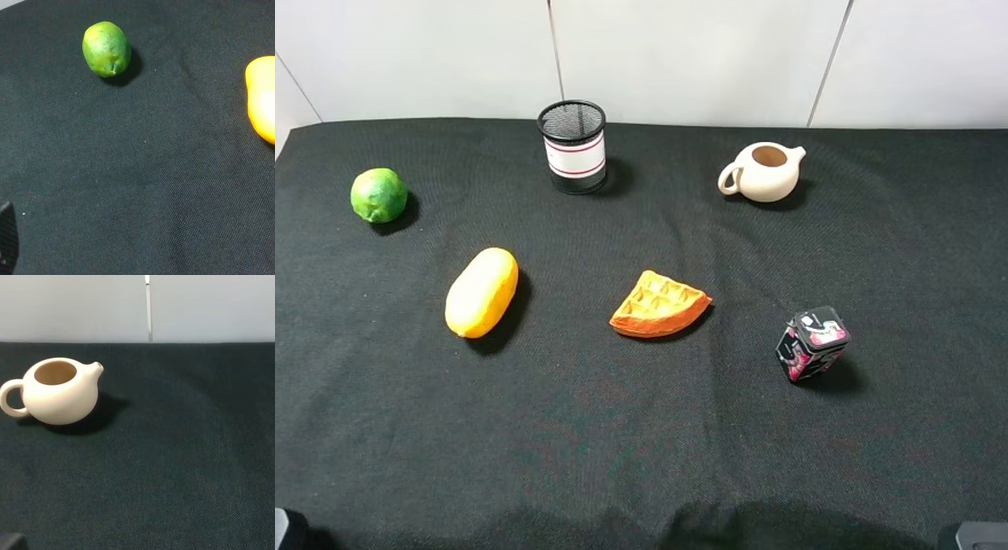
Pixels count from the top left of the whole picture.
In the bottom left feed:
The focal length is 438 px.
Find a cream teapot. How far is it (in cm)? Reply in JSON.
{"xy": [56, 390], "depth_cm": 49.3}
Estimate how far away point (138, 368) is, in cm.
61.7
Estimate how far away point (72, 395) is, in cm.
49.8
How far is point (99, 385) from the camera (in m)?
0.589
